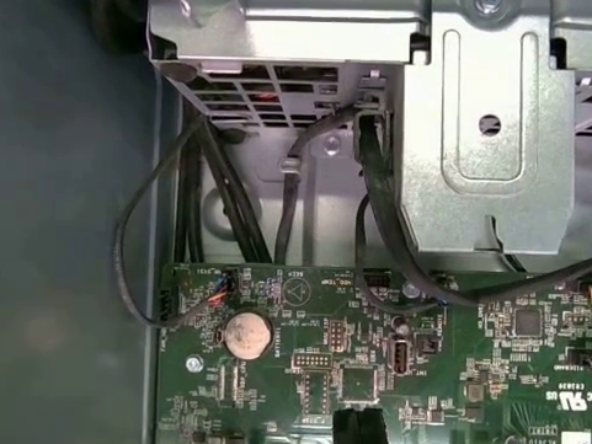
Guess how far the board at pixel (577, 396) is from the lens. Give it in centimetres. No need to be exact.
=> 20
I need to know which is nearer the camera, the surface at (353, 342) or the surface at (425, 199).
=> surface at (425, 199)
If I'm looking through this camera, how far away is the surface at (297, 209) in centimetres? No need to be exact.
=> 23
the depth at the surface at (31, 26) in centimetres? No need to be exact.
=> 13
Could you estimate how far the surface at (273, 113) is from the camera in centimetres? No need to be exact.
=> 20
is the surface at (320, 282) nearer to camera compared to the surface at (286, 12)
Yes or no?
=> no
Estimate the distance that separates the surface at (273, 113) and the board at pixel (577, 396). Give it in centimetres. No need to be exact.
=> 18
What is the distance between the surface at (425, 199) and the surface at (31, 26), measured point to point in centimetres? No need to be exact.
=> 11
